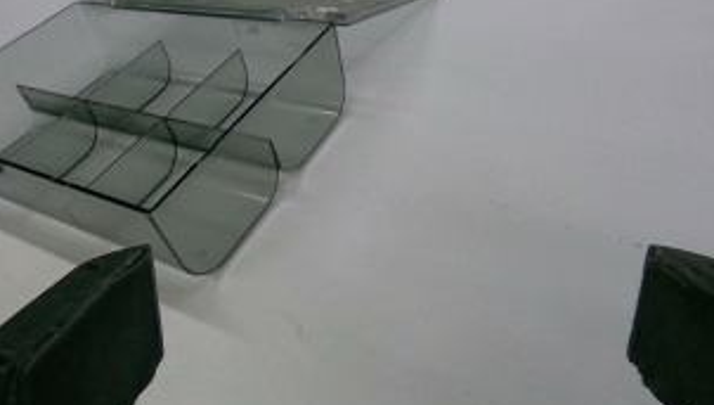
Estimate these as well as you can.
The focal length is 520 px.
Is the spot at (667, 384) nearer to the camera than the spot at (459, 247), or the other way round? Pretty sure it's the spot at (667, 384).
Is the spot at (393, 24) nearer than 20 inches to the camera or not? Yes
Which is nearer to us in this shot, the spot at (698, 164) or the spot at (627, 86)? The spot at (698, 164), by the look of it.
